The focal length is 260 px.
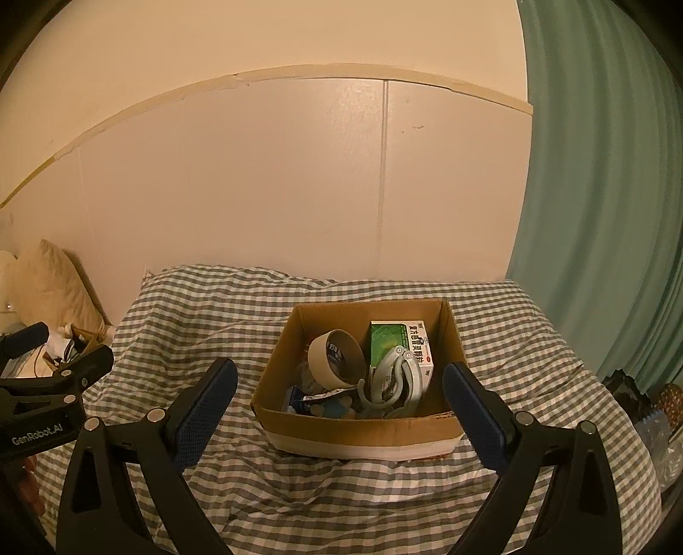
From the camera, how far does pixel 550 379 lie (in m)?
0.30

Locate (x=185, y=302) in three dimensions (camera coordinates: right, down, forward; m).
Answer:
(-0.295, 0.032, 0.436)

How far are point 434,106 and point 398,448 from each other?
1.723 feet

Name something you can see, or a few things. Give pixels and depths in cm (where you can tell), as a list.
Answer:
- grey coiled cable (394, 382)
- checked bedspread (205, 316): 43.0 cm
- teal curtain (605, 213)
- open cardboard box (354, 427): 20.8 cm

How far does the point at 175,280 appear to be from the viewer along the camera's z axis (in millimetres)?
448

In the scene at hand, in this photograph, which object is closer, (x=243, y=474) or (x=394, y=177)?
(x=243, y=474)

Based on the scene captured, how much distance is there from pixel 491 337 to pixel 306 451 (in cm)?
34.7

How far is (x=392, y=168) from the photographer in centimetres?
44.1

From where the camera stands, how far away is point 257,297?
1.512ft

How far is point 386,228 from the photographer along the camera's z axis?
0.50 m

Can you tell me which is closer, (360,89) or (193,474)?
(193,474)

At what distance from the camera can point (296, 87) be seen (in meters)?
0.36

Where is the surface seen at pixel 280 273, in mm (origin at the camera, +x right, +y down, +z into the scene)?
(-121, -23, 512)

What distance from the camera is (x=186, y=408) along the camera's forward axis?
6.8 cm

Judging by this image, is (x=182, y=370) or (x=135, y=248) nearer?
(x=182, y=370)

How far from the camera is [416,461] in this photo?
0.784 feet

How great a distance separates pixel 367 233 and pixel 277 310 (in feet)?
0.73

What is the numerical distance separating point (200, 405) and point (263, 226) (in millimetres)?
461
